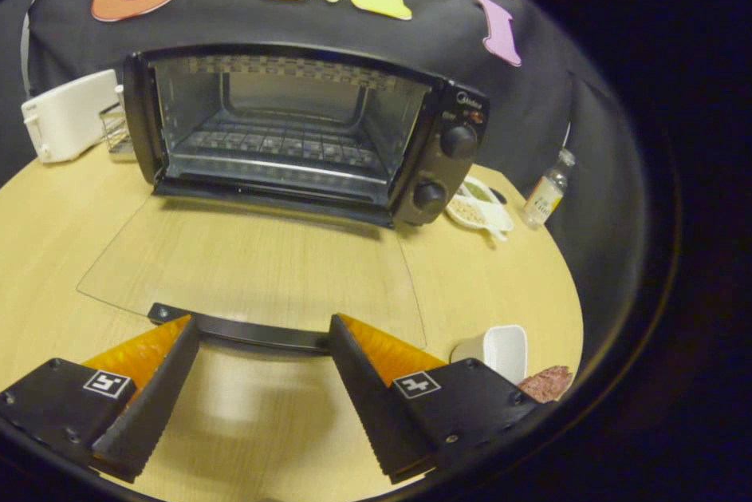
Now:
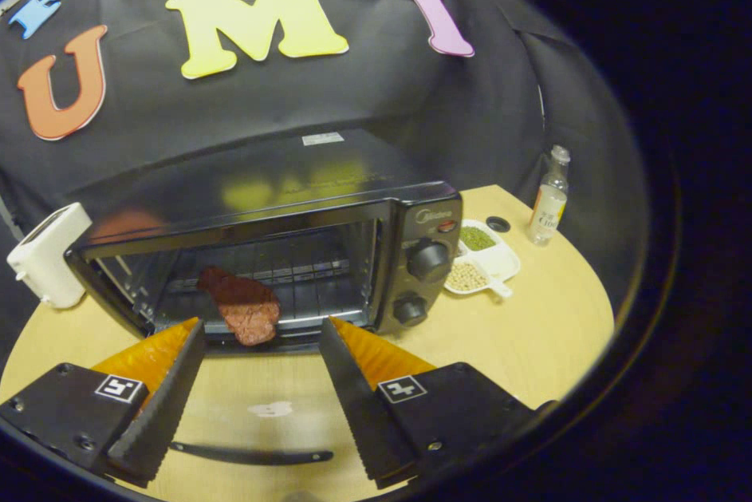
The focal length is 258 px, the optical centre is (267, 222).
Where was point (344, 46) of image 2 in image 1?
[408, 16]
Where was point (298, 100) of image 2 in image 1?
[354, 39]
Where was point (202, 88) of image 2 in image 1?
[271, 6]
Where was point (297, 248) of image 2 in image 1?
[327, 135]
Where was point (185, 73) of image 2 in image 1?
out of view
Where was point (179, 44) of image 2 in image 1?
out of view
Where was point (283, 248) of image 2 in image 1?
[313, 133]
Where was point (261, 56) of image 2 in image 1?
out of view
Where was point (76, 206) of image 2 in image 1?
[110, 76]
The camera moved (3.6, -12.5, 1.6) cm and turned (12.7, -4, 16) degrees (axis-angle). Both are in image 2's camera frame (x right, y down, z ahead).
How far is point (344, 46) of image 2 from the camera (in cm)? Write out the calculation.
Match in image 1: (408, 16)
Lens distortion: too large to triangulate
Depth by eye: about 40.6 cm
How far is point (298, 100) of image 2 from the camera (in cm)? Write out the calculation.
Match in image 1: (354, 39)
Lens distortion: too large to triangulate
Depth by eye: about 47.7 cm
